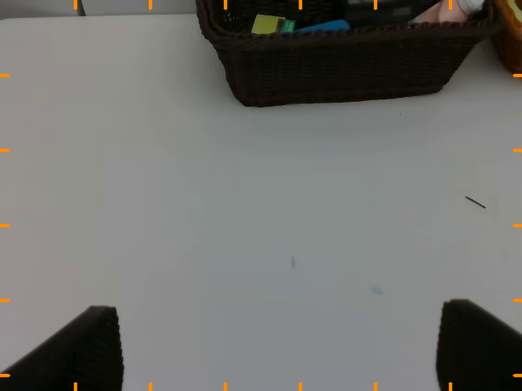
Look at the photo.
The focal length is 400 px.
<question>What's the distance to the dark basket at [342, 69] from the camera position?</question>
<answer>0.427 m, roughly.</answer>
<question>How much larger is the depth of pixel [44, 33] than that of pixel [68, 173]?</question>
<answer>0.134 m more distance.</answer>
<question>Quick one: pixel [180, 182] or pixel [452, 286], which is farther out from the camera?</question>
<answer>That would be pixel [180, 182].</answer>
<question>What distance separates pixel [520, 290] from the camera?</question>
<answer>I'd estimate 0.346 m.</answer>
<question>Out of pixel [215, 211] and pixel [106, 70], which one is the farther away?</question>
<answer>The farther one is pixel [106, 70].</answer>
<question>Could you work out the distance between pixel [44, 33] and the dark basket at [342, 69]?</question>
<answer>Close to 0.410 m.</answer>
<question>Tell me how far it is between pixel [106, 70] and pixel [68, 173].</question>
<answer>Approximately 0.160 m.</answer>
